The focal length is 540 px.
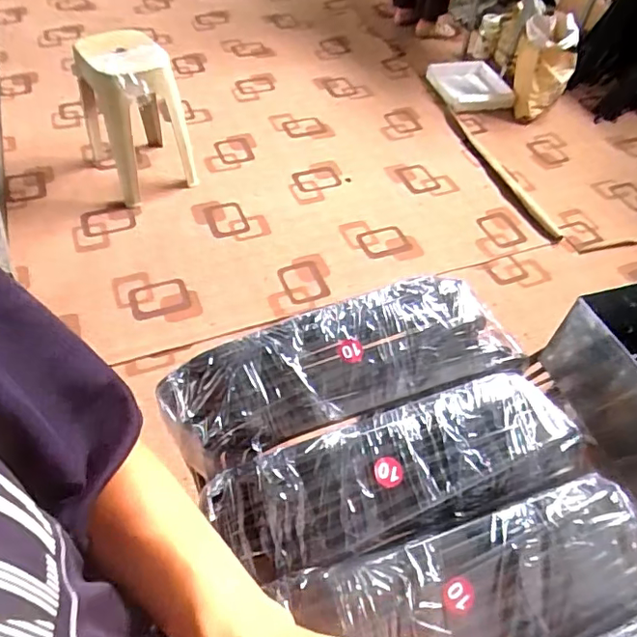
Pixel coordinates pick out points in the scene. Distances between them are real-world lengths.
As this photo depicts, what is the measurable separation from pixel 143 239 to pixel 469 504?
1.703 metres

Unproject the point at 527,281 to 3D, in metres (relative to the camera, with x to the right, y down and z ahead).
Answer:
(0.729, -0.130, 1.886)

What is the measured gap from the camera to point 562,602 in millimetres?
426

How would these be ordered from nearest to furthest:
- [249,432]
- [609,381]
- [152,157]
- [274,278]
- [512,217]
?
[249,432]
[609,381]
[274,278]
[512,217]
[152,157]

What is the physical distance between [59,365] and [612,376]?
25.41 inches

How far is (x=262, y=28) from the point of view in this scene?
2629 millimetres

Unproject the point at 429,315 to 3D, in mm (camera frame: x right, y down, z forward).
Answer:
(120, -4, 581)

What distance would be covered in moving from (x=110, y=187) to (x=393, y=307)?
69.38 inches

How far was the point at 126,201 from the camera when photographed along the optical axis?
201.7 centimetres

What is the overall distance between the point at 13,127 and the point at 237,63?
105.1 cm

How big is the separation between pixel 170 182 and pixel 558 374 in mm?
1783

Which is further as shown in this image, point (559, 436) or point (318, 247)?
point (318, 247)

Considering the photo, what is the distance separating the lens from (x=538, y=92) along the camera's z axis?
2.354m

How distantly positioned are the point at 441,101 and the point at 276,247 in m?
1.205

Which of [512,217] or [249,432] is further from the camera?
[512,217]

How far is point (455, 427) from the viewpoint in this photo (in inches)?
19.55

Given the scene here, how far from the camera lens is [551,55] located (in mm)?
2255

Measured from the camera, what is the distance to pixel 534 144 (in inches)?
90.82

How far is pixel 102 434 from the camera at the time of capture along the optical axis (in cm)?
28.6

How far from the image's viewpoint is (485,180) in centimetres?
222.1

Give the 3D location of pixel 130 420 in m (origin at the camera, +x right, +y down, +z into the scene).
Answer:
(-0.104, 0.057, 0.300)

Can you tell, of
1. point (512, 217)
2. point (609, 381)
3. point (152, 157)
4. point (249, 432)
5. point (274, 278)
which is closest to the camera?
point (249, 432)

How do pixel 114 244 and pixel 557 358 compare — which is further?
pixel 114 244
